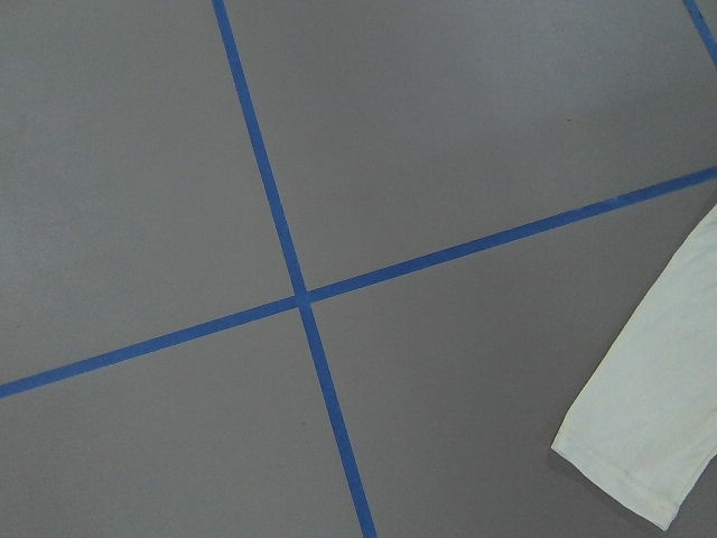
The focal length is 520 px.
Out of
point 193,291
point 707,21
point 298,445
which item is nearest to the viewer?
point 298,445

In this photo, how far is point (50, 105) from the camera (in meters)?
0.456

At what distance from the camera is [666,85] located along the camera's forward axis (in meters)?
0.442

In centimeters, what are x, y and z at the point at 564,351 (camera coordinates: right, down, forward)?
(15.8, 6.1, 40.3)

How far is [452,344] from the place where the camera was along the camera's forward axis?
0.406 metres

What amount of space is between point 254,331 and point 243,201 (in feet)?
0.357

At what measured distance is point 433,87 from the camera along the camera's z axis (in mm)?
448

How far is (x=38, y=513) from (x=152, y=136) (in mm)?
312

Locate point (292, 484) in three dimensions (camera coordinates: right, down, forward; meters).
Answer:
(-0.049, 0.159, 0.390)

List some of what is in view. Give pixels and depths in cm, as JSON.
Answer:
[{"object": "cuff", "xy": [615, 481], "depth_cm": 38.1}]

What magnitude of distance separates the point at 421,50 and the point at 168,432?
0.379 metres

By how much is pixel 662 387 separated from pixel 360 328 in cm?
23.3

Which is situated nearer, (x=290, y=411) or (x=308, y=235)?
(x=290, y=411)

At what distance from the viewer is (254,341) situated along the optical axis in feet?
1.349

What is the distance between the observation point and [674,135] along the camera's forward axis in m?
0.433

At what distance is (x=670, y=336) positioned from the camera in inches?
15.73

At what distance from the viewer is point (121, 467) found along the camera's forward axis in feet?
1.298

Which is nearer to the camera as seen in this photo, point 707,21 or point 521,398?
point 521,398
